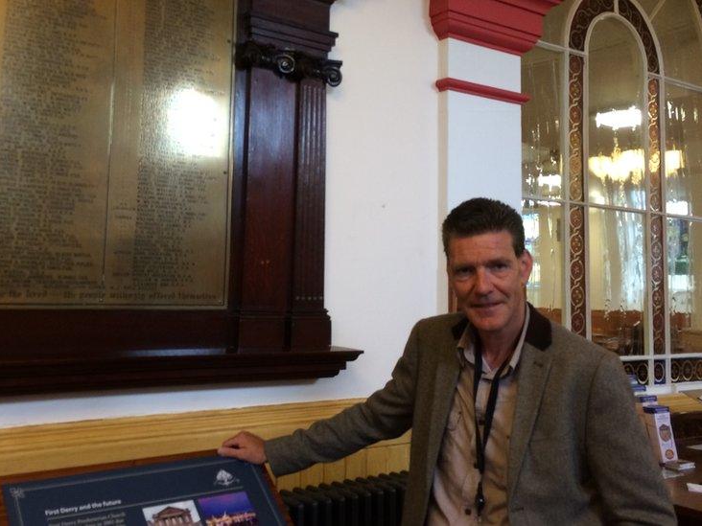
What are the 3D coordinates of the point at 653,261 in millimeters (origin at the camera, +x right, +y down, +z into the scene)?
(1838, -12, 3913)

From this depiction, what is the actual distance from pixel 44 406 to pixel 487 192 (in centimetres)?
200

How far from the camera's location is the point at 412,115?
271 cm

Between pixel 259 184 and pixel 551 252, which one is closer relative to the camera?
pixel 259 184

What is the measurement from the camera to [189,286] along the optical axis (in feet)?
6.99

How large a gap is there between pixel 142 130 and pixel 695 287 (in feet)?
11.9

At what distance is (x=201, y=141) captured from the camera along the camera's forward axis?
2.18 metres

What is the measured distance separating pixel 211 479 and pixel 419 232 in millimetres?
1451

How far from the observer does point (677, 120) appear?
163 inches

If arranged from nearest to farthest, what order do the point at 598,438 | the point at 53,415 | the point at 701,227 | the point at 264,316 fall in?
1. the point at 598,438
2. the point at 53,415
3. the point at 264,316
4. the point at 701,227

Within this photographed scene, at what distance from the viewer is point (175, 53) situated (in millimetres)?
2144

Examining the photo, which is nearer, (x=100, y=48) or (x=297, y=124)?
(x=100, y=48)

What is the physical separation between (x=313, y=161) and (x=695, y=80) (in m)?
3.18

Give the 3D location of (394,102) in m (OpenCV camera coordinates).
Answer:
(0.18, -0.68, 2.66)

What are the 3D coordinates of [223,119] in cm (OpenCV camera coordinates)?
(-46, -52, 224)

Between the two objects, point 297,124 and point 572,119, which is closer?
point 297,124

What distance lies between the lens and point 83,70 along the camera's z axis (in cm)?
196

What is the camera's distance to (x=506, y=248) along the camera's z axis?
4.81 ft

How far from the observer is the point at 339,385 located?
2467 mm

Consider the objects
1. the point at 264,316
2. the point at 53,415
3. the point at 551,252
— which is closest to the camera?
the point at 53,415

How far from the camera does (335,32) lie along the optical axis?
8.10 ft

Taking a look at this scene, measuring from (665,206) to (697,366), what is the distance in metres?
1.03

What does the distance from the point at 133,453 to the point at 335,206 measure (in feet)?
3.81
